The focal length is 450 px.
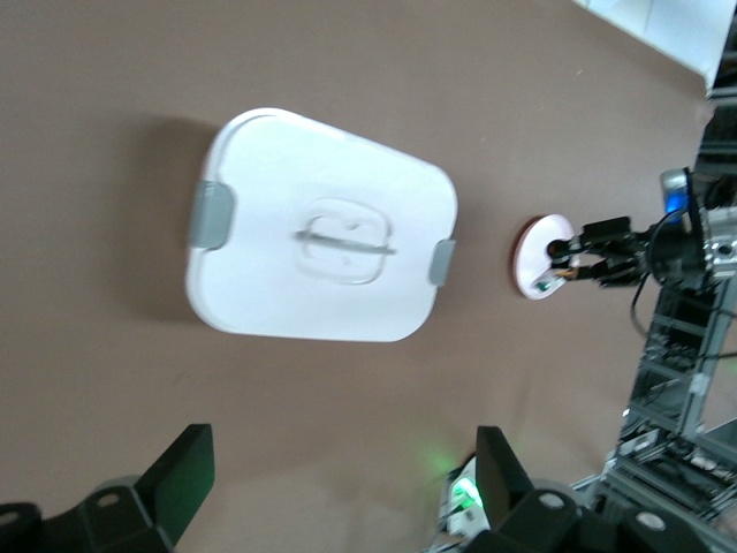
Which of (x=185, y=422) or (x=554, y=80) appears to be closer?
(x=185, y=422)

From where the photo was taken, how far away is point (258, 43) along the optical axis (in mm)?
559

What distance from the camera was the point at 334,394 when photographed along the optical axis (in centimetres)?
76.2

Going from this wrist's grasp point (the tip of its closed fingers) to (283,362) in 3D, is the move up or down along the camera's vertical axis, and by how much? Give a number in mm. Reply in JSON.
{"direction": "down", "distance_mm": 63}

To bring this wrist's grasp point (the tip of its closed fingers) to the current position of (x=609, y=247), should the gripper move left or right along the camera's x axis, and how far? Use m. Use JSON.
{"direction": "right", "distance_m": 0.336}

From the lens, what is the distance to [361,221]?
52.5 cm

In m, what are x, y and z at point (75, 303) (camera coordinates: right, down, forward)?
(-0.350, 0.026, 0.522)

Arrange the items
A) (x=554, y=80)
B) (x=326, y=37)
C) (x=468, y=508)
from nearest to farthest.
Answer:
(x=326, y=37) → (x=554, y=80) → (x=468, y=508)

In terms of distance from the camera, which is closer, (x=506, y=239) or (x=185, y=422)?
(x=185, y=422)

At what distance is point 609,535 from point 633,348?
144.5cm

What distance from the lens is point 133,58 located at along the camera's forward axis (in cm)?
49.3

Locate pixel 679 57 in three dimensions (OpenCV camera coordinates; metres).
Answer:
(0.748, -0.545, 1.075)

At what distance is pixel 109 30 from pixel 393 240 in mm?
387

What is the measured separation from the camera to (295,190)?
1.550 ft

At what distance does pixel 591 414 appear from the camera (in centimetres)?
128.8

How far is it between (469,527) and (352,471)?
0.397 meters

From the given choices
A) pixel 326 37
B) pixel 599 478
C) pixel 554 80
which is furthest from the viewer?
pixel 599 478

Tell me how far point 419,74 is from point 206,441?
2.224ft

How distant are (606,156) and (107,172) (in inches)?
39.16

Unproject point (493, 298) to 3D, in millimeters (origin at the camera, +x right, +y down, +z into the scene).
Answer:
(251, 36, 925)

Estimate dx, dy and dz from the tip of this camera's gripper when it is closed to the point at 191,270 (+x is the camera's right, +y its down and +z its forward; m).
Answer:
(-0.169, -0.073, 0.279)

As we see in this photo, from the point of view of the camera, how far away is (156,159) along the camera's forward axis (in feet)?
1.740

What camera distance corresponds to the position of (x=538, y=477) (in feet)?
3.996

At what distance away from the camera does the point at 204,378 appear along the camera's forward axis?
24.84 inches

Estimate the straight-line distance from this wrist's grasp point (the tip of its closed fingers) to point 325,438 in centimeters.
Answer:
65.0

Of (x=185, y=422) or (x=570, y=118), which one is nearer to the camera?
(x=185, y=422)

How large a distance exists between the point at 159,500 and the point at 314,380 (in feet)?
2.066
